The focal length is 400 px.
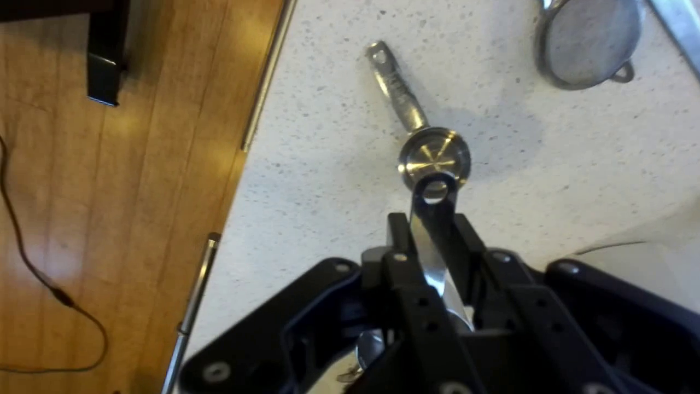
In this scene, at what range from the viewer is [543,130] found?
32.3 cm

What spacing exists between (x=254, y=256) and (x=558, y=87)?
0.297 m

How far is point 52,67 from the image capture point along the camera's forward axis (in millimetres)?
1218

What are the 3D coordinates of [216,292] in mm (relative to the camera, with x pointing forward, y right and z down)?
(401, -137, 94)

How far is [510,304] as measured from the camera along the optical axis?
0.326 ft

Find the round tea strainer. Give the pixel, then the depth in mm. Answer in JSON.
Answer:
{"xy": [593, 40], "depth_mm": 284}

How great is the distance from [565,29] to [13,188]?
5.803 feet

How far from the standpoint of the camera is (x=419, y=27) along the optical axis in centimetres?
28.7

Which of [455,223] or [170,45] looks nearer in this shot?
[455,223]

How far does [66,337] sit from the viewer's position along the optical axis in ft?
5.908

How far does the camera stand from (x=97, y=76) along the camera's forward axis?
1112mm

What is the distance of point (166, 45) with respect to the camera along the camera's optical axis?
47.11 inches

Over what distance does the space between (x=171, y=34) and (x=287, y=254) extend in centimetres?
107.5

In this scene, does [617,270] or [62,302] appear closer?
[617,270]

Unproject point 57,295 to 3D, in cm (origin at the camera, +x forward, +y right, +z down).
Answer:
(167.2, -123.2, 40.4)

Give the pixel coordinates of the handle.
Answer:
(429, 241)

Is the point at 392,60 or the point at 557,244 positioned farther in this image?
the point at 557,244

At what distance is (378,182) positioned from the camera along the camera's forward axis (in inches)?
13.56

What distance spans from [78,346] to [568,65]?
2.215m
